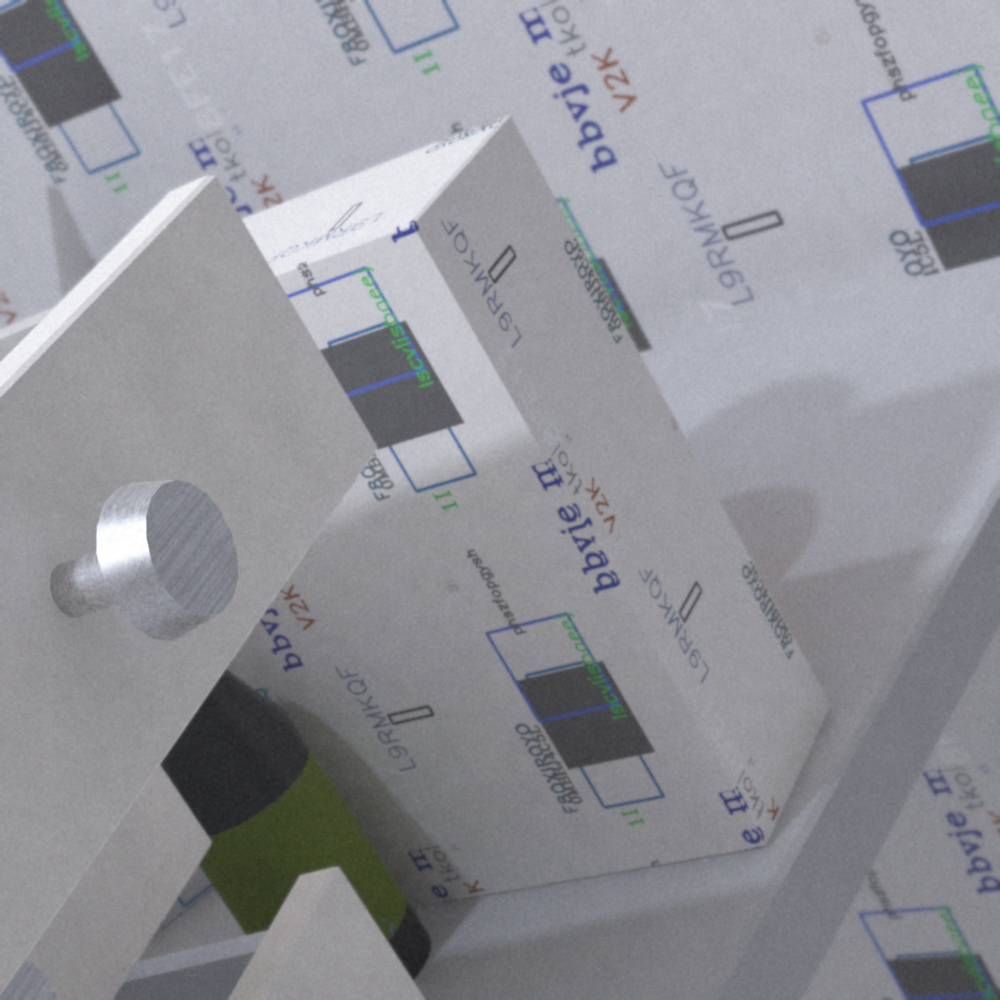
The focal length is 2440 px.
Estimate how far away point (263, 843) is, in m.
0.669
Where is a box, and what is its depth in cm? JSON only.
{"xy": [515, 554], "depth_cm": 63.9}
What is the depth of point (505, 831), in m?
0.697
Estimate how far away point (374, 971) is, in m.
0.593
